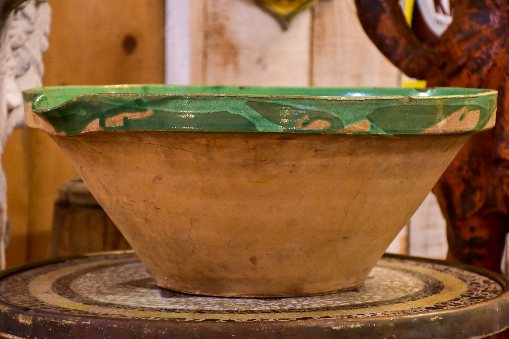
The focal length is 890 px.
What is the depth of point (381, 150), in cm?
82.5
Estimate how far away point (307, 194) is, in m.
0.835
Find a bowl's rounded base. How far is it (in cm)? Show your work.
Position in the image: (257, 294)
Opposite edges: (156, 284), (361, 285)
Size in the image = √((361 - 156)² + (285 - 284)²) = 205 px
Actual size ≈ 20.8 cm
Depth = focal length · actual size / size in the image = 890 · 20.8 / 205 = 90.3 cm
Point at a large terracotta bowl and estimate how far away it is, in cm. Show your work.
Position in the image: (258, 174)
Opposite edges: (27, 120), (490, 127)
Size in the image = √((490 - 27)² + (127 - 120)²) = 463 px
Actual size ≈ 44.1 cm
Depth = focal length · actual size / size in the image = 890 · 44.1 / 463 = 84.8 cm
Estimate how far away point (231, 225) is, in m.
0.854
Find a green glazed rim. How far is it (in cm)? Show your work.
Position in the image: (261, 109)
Opposite edges: (26, 109), (493, 109)
Size in the image = 493 - 26 = 467 px
Actual size ≈ 41.6 cm
Depth = focal length · actual size / size in the image = 890 · 41.6 / 467 = 79.3 cm
